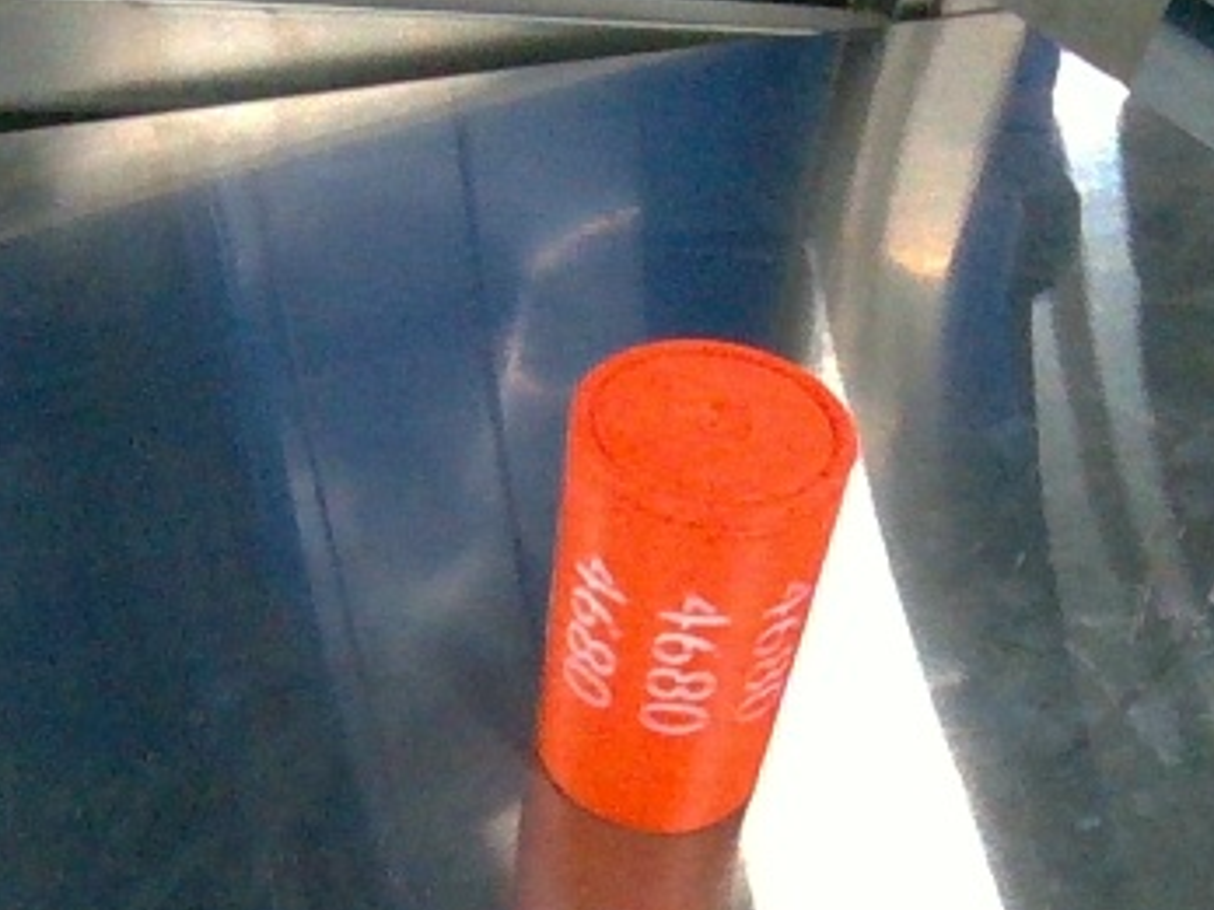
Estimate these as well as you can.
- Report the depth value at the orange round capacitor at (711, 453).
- roughly 24.1 cm
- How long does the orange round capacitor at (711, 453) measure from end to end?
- roughly 9.5 cm
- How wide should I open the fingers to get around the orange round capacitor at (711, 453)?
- roughly 4.5 cm
